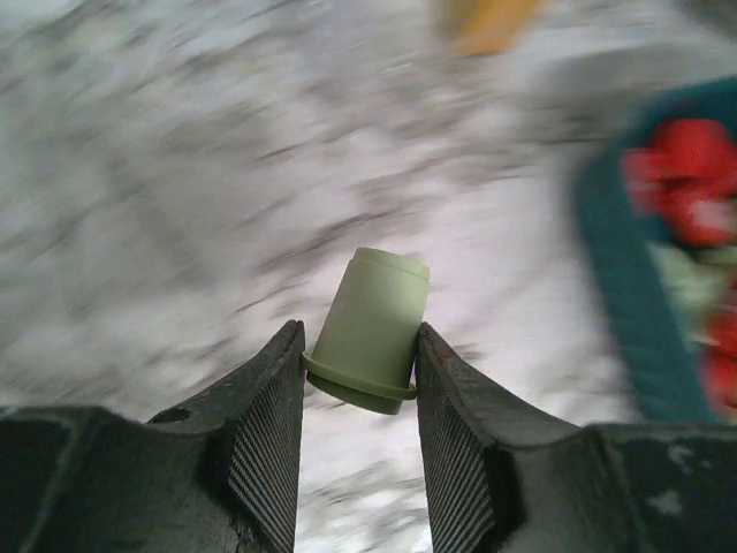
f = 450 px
The dark teal plastic basket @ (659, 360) lies roughly 19 cm from the fingertips.
